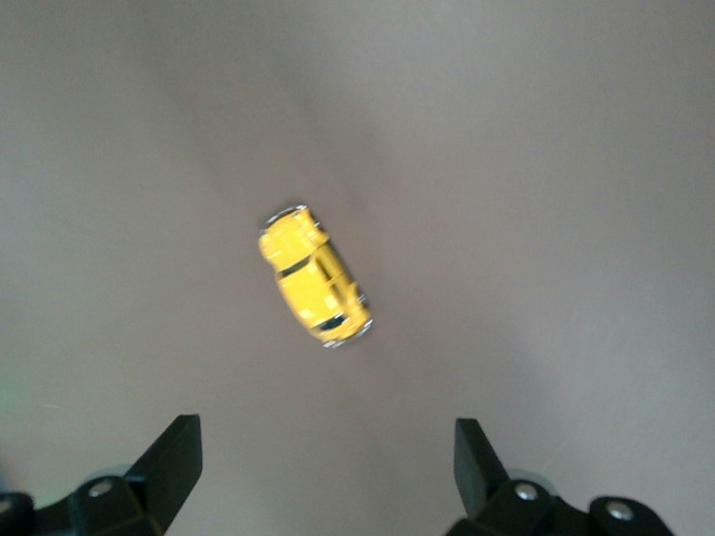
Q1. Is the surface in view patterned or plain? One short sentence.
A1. It's plain, with only soft shading and faint reflections.

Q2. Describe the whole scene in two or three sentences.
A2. A small yellow toy car sits at an angle on a plain greyish surface, seen from above. Two black gripper fingers with silver screws poke in at the bottom left and bottom right. Nothing else is on the surface.

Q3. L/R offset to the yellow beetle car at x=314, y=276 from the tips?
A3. Looks like 2.0 cm left.

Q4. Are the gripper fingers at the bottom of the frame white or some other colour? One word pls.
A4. Black

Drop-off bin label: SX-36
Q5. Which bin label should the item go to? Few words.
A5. Bin SX-36

